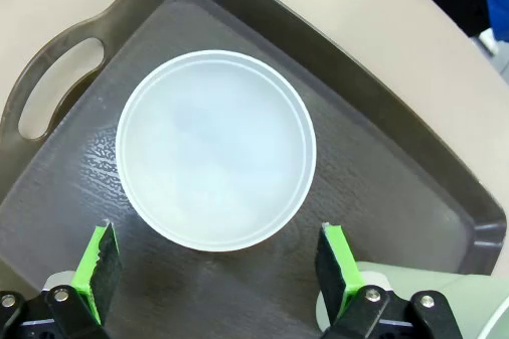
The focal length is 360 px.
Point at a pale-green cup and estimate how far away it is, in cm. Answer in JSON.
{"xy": [478, 296], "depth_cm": 11.4}
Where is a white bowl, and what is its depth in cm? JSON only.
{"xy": [216, 150], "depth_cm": 24.7}
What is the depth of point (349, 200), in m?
0.263
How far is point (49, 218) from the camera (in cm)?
23.2
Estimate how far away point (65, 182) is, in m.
0.238
